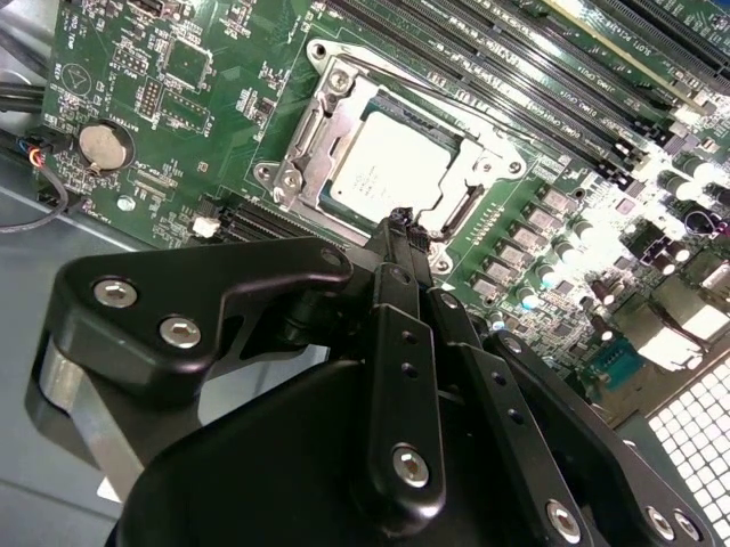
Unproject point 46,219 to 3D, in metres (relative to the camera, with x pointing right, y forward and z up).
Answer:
(-0.136, 0.191, 0.022)

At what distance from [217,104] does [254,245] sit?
114 mm

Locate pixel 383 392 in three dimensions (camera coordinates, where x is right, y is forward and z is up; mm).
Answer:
(3, 75, -20)

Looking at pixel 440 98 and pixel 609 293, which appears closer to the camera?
pixel 440 98

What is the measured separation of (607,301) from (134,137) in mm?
228

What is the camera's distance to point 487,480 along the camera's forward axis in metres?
0.076

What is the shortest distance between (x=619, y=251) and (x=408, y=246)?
122 mm

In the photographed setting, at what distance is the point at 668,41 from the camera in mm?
162

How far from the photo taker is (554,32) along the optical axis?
166 millimetres

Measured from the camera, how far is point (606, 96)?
17.5cm

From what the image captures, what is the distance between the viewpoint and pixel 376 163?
18.8 cm

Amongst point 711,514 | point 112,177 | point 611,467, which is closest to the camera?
point 611,467

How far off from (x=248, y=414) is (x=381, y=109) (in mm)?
144

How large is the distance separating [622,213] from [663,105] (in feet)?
0.162

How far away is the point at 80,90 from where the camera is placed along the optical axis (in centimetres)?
18.8

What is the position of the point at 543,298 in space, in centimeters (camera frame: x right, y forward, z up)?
(9.0, 22.6, -1.3)

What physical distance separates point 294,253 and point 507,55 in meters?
0.124

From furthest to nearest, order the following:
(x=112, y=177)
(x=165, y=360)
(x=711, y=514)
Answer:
(x=112, y=177) → (x=711, y=514) → (x=165, y=360)

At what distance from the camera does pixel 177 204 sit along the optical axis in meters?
0.211

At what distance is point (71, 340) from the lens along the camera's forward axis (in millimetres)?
67

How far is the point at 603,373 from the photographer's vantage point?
239 mm

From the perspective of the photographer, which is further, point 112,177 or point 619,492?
point 112,177

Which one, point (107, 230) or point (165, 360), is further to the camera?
point (107, 230)
